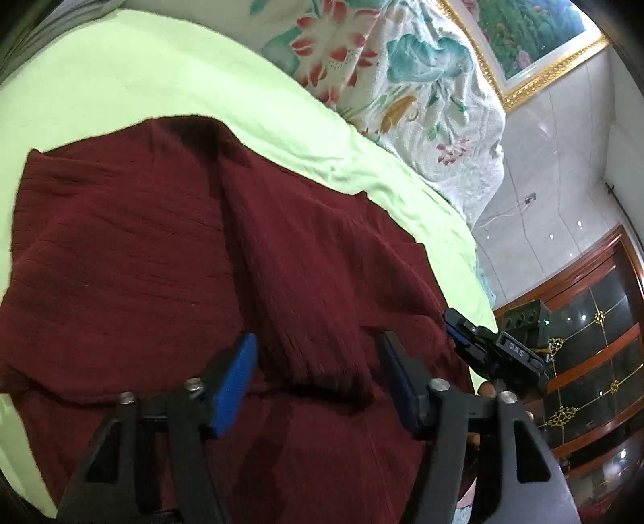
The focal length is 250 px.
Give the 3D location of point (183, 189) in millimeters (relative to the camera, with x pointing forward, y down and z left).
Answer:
(152, -58, 94)

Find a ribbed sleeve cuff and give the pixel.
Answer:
(322, 355)

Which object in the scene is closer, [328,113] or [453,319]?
[453,319]

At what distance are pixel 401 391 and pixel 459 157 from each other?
76.1 cm

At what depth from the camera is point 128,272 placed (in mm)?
108

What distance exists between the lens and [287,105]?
1.030 feet

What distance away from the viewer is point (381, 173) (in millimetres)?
431

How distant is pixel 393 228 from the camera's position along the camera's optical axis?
0.38 meters

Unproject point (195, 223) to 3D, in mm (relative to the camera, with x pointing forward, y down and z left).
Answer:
(150, -31, 81)

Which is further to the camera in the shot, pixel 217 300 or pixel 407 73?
pixel 407 73

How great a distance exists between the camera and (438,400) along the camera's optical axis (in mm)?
68

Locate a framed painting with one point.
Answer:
(535, 36)

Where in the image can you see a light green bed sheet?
(120, 81)

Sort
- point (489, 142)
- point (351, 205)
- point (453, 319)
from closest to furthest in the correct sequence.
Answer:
1. point (453, 319)
2. point (351, 205)
3. point (489, 142)

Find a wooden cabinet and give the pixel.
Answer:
(595, 343)

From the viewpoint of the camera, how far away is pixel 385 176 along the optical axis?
438 millimetres

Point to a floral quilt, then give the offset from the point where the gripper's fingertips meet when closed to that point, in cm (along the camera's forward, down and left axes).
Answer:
(423, 81), offset (26.8, -45.8, -23.8)

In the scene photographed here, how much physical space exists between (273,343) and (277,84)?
1.245 feet

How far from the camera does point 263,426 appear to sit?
0.12 meters

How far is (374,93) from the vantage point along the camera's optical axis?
39.7 centimetres

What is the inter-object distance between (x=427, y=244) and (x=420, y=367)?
43.3 centimetres

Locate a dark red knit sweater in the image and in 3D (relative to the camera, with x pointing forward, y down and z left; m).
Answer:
(133, 241), at (0.116, -0.017, 0.107)

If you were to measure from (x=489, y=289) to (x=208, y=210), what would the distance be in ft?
7.00
